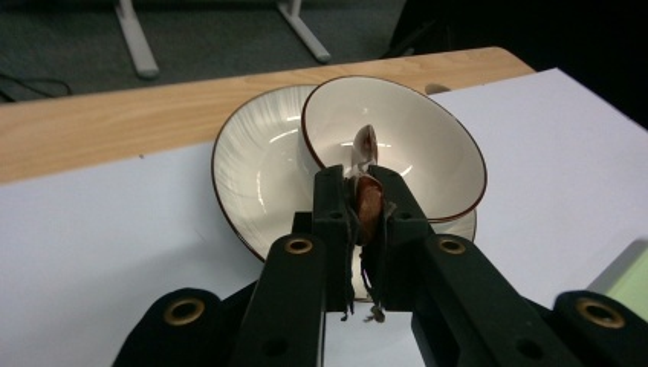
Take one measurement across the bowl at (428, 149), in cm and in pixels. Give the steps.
True span ≈ 11.2 cm
Edges: (303, 111), (486, 179)
Apparent span = √((486 − 303)² + (179 − 111)²) = 195 px
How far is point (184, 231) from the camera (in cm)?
20.2
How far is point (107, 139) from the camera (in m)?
0.253
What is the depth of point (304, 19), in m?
1.732
